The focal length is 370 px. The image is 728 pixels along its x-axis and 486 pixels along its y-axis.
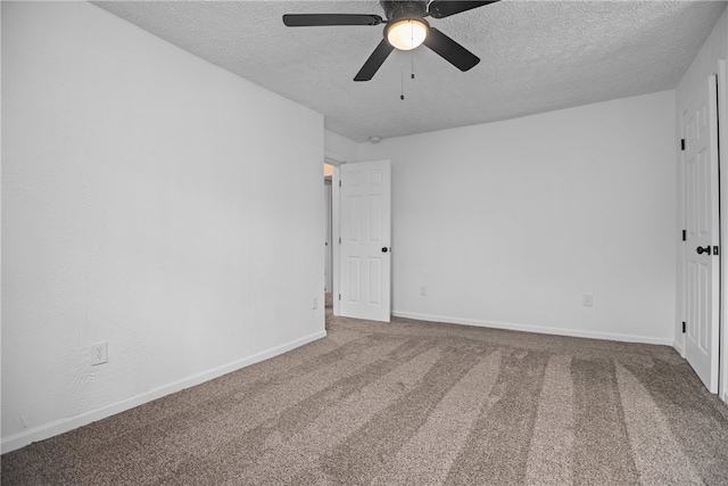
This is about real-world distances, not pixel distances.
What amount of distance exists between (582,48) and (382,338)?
9.85ft

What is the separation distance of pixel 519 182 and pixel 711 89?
1869 mm

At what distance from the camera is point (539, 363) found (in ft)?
10.0

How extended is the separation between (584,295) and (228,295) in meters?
3.50

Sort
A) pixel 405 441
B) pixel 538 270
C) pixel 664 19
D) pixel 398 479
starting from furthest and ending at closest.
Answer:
pixel 538 270
pixel 664 19
pixel 405 441
pixel 398 479

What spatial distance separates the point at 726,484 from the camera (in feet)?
5.08

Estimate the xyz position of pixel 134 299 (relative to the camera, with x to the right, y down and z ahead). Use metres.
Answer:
(-1.44, 0.36, 2.34)

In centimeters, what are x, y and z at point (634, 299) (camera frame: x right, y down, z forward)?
(266, 56, 366)

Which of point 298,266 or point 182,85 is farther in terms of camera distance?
point 298,266

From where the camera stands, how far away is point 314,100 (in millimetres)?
3621

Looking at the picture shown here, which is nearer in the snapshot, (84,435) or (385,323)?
(84,435)

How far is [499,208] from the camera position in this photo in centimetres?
432

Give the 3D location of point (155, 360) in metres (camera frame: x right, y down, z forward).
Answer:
(-1.37, 0.77, 2.45)

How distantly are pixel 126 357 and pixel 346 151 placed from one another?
353 cm

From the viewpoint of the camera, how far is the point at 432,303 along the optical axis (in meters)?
4.75

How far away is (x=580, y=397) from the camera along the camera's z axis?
7.86 ft

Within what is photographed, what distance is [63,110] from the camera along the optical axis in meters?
2.02

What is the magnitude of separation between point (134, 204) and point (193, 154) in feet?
1.90

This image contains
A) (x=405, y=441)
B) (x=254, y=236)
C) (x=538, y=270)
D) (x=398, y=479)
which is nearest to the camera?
(x=398, y=479)

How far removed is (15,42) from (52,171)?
0.63 metres

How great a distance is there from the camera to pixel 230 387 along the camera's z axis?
2.63 m

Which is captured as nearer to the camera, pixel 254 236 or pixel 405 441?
pixel 405 441

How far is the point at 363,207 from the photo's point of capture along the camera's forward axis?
15.9 feet
